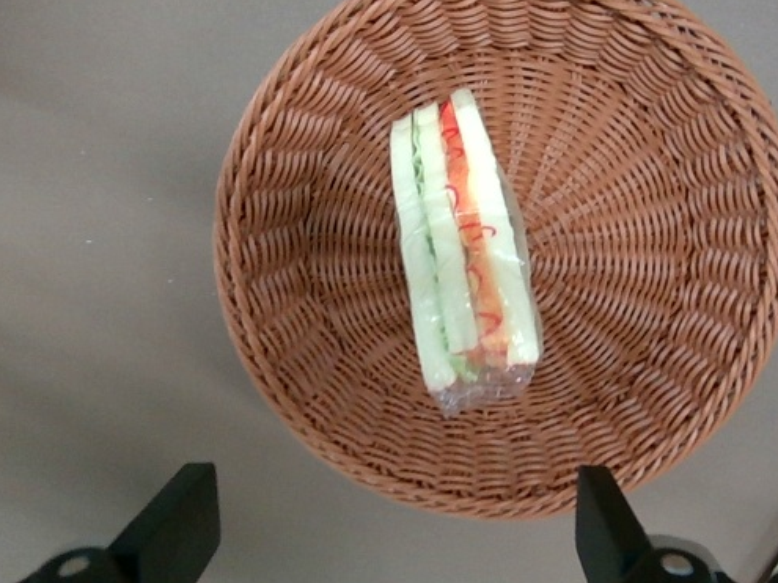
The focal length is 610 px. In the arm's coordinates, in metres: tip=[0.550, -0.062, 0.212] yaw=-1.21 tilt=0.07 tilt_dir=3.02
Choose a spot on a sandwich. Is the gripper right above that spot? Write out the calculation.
Sandwich: pixel (464, 252)
Spot straight below the gripper: (422, 362)
Error right in the image: about 0.017 m
Error up in the image: about 0.040 m
Image right, in the arm's axes = (cos(yaw), sin(yaw)) = (cos(-1.21), sin(-1.21)) = (0.353, -0.936)
Image up, in the arm's axes = (-sin(yaw), cos(yaw)) = (0.936, 0.353)
Move = error right * image right + error up * image up = 0.017 * (0.353, -0.936) + 0.040 * (0.936, 0.353) = (0.043, -0.002) m
Goal = tip + move = (0.550, -0.062) + (0.043, -0.002) = (0.593, -0.064) m
Length of the move = sqrt(0.043^2 + (-0.002)^2) = 0.043 m
Lined up (within 0.02 m)? 0.043 >= 0.02, so no
